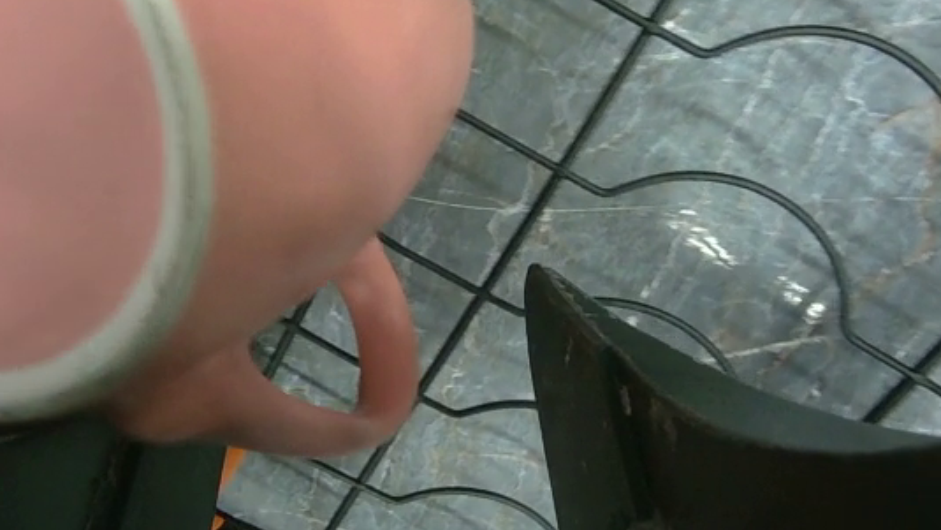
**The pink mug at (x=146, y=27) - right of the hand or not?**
No.

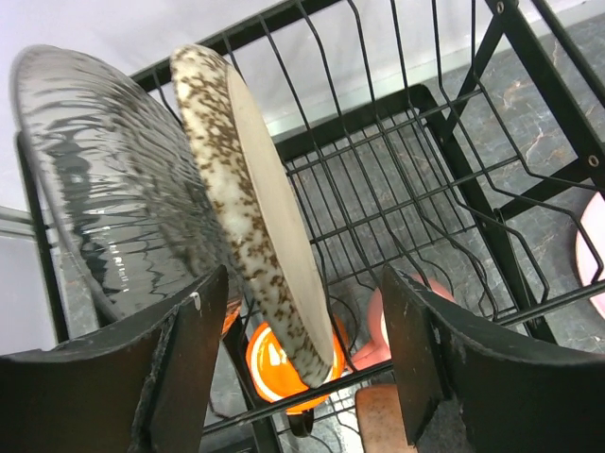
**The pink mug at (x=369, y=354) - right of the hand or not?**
Yes.

